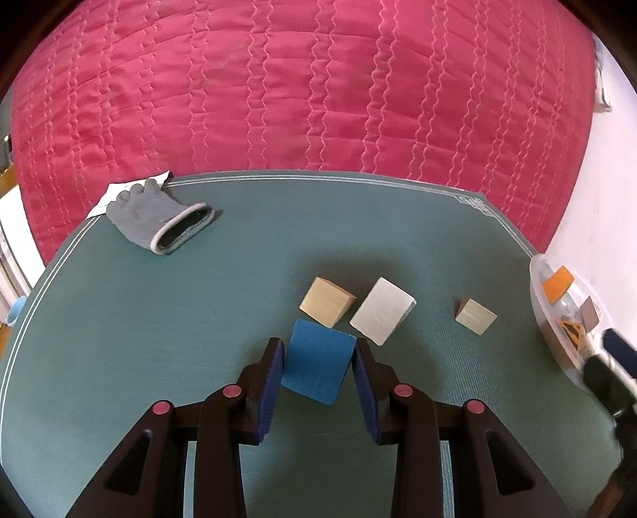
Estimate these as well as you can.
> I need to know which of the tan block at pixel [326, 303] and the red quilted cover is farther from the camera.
The red quilted cover
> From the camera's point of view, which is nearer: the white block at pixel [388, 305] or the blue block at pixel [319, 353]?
The blue block
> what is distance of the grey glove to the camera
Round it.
About 23 cm
